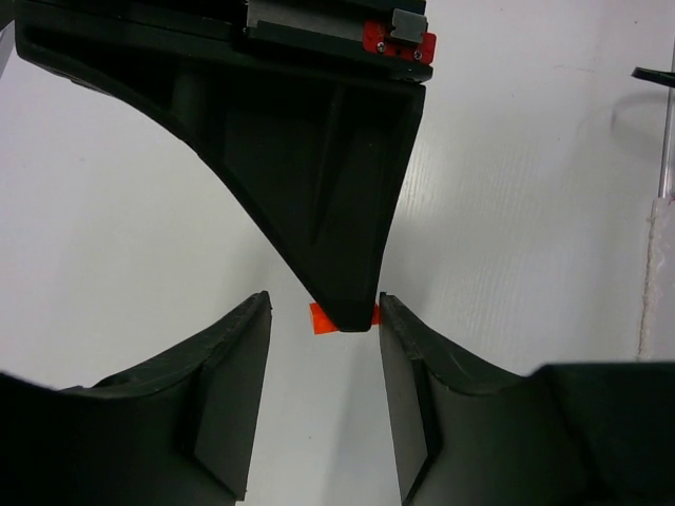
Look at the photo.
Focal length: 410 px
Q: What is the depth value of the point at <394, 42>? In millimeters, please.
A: Close to 107 mm.
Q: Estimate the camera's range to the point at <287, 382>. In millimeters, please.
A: Depth: 359 mm.
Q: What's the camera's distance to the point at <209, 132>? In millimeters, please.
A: It's roughly 110 mm from the lens.
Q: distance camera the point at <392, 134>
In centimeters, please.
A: Looks like 12.4 cm.
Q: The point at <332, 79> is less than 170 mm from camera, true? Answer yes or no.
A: Yes.
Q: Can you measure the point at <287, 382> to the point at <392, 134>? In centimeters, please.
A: About 28.4 cm apart.
